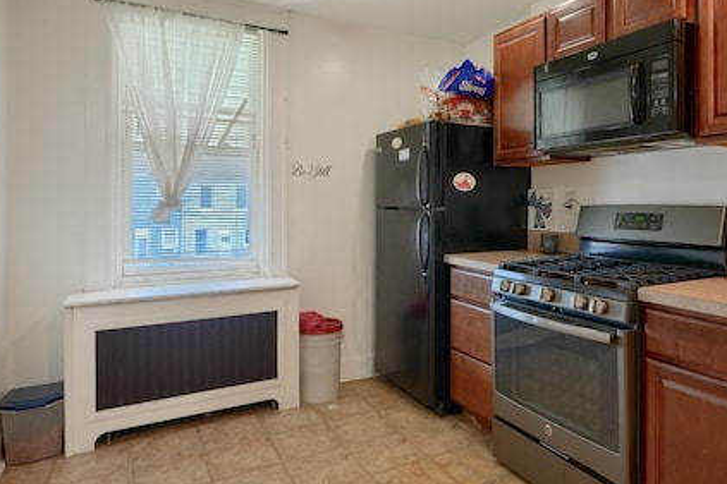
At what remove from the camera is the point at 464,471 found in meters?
2.28

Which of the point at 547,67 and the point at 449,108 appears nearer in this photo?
the point at 547,67

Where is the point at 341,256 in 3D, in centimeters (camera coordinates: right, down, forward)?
(-13, 9, 350)

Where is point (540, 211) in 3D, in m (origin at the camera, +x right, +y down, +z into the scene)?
(1.11, -0.19, 2.92)

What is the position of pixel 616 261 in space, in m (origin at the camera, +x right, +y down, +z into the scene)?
(1.21, 0.09, 2.21)

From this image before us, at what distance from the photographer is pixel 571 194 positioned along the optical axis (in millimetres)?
2712

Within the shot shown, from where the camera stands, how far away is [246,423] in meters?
2.95

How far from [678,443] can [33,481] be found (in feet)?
8.71

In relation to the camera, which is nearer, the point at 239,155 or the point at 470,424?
the point at 470,424

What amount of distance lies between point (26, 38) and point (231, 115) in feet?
3.51

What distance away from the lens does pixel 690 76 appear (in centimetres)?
171

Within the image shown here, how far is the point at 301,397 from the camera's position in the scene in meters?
3.19

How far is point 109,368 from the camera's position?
2741 millimetres

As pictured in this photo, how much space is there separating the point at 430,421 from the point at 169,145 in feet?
7.21

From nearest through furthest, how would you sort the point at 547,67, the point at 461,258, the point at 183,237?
the point at 547,67, the point at 461,258, the point at 183,237

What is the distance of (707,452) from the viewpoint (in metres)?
1.44

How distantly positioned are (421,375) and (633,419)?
1.43m

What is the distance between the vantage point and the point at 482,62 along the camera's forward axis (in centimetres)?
354

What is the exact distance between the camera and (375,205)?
3.53 m

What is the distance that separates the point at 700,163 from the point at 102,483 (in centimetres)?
301

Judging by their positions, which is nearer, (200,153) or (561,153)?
(561,153)

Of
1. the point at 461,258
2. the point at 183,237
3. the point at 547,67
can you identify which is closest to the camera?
the point at 547,67

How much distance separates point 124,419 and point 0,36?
201 cm
